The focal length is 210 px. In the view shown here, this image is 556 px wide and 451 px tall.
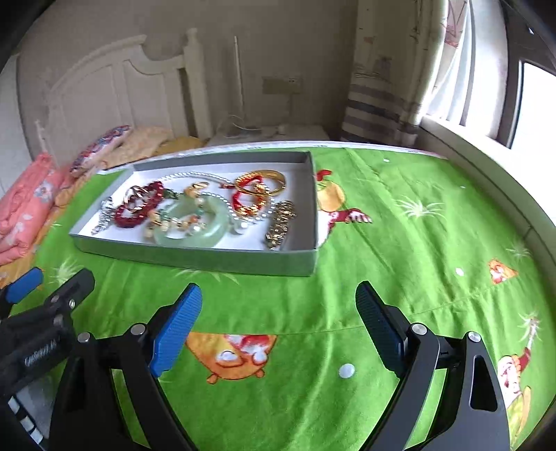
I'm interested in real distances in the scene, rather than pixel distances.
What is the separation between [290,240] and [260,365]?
0.109 m

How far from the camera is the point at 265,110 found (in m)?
0.899

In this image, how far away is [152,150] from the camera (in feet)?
2.518

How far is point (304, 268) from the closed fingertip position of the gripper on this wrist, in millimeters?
33

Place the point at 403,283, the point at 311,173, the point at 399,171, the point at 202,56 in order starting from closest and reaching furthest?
the point at 403,283
the point at 311,173
the point at 399,171
the point at 202,56

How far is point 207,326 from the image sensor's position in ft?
0.443

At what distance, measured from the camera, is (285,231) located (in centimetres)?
19.7

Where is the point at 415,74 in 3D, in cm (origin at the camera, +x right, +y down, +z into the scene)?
(32.6, -37.4, 33.2)

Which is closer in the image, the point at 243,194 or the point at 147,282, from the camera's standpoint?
the point at 147,282

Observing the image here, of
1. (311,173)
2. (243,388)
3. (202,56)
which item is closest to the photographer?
(243,388)

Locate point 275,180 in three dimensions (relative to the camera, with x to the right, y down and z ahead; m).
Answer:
(-0.006, -0.061, 0.264)

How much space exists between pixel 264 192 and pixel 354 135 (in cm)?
58.6

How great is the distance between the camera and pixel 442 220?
0.205 meters

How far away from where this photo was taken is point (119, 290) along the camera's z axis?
153mm

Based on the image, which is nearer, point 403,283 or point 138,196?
point 403,283

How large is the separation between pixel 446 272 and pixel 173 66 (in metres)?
1.146

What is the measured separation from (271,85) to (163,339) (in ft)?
3.364

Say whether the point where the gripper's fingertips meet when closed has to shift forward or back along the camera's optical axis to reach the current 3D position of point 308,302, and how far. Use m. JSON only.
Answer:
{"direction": "forward", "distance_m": 0.019}

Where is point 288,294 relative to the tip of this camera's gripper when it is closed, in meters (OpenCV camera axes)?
(0.005, 0.012, 0.026)

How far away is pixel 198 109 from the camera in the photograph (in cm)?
83.5

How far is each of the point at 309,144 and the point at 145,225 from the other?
0.968 ft

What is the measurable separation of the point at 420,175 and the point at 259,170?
25.6 cm

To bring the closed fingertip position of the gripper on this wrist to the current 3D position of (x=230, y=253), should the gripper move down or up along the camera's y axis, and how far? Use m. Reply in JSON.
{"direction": "up", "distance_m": 0.019}

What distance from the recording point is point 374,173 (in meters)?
0.288

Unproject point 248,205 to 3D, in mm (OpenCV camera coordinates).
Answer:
(-34, -26, 233)

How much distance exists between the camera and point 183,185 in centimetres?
27.3

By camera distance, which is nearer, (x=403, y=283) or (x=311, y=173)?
(x=403, y=283)
